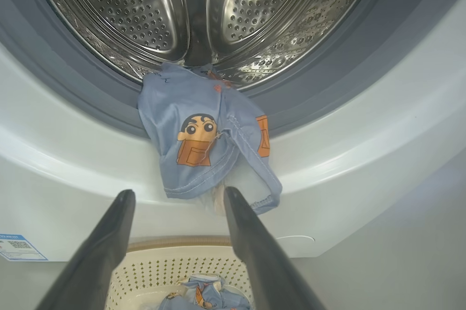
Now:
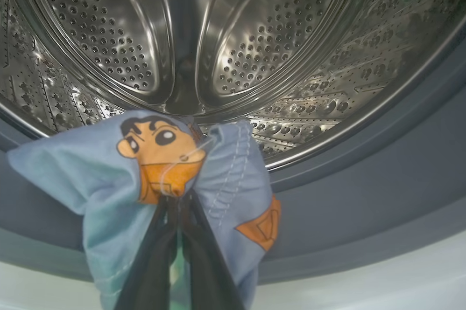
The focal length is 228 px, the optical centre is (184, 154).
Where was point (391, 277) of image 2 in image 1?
[359, 117]
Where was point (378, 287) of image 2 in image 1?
[353, 127]
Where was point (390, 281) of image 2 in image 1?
[359, 121]
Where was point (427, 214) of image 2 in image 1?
[362, 63]
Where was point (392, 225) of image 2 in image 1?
[346, 75]
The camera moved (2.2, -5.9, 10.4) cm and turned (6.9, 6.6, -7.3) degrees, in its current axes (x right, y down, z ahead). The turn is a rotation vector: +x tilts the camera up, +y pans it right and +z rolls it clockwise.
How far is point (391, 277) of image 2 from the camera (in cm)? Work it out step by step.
In image 1: (359, 117)
Lens distortion: too large to triangulate
Depth ~ 12.1 cm
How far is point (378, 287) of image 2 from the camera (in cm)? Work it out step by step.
In image 1: (353, 127)
Lens distortion: too large to triangulate
Depth ~ 12.8 cm
